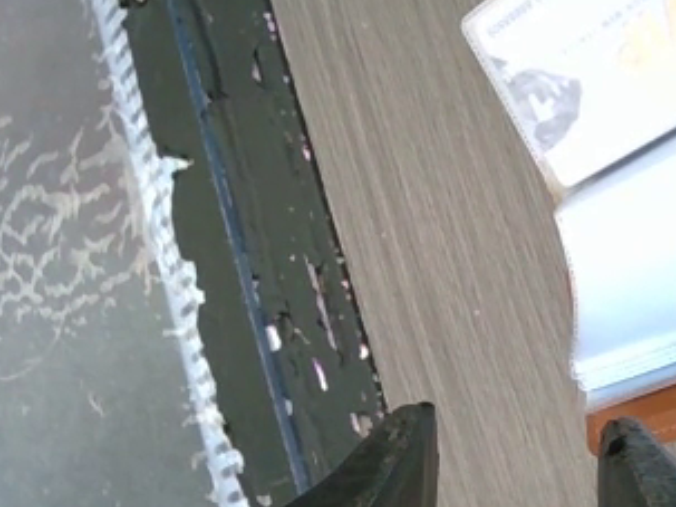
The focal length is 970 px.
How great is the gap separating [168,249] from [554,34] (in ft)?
0.84

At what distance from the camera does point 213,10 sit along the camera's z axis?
443 mm

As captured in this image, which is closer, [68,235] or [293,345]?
[293,345]

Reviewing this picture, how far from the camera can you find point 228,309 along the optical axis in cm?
43.5

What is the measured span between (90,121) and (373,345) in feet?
0.78

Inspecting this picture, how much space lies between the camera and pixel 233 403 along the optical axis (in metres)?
0.43

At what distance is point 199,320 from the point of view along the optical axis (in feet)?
1.49

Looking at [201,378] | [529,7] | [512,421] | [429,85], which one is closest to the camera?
[529,7]

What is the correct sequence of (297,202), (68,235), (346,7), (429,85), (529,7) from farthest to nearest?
(68,235), (297,202), (346,7), (429,85), (529,7)

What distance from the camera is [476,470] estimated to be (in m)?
0.32

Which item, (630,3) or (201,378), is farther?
(201,378)

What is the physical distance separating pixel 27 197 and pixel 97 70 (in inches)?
4.44

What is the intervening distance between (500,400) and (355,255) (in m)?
0.09

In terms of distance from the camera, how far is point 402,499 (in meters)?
0.11

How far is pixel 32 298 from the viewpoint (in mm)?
599

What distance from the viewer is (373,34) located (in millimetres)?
359

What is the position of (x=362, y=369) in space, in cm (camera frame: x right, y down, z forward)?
(1.1, 4.4, 36.9)

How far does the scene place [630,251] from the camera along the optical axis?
24.9cm

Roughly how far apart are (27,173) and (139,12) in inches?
6.07

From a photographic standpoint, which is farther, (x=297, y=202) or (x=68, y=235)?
(x=68, y=235)

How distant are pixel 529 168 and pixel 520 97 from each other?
0.106 feet

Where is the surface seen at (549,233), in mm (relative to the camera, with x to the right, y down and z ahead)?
(66, -6, 294)

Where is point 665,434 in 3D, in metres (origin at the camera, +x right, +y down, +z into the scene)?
(0.084, 0.047, 0.237)
